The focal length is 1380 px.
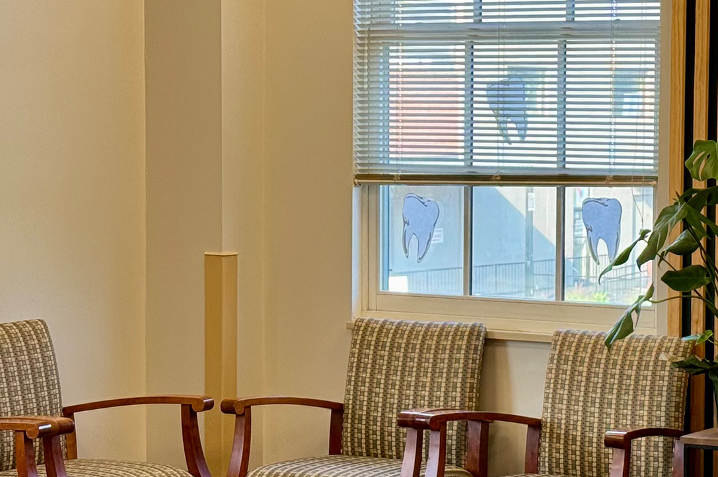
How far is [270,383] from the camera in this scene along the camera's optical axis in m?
5.32

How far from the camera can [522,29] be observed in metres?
4.89

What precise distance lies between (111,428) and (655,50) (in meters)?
2.41

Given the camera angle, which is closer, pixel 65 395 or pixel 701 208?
pixel 701 208

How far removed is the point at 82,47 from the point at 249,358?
1290mm

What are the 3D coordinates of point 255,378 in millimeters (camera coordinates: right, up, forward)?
(-391, -534, 5274)

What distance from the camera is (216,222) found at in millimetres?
5115

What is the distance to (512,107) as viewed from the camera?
4920mm

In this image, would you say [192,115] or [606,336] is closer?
[606,336]

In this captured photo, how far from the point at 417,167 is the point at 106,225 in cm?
117

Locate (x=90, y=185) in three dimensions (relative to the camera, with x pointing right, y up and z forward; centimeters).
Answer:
(-97, 19, 511)

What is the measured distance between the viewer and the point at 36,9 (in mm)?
4918

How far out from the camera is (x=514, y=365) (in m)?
4.82

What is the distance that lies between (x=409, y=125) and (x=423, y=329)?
775 millimetres

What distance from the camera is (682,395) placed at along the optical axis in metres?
4.35

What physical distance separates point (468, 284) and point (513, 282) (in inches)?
7.3

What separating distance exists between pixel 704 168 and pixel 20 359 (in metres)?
2.33

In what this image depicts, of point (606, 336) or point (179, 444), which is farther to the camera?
point (179, 444)

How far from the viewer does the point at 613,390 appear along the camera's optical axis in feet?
14.6

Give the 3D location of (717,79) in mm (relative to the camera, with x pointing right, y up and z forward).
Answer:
(1163, 519, 4428)

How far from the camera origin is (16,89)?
485 cm
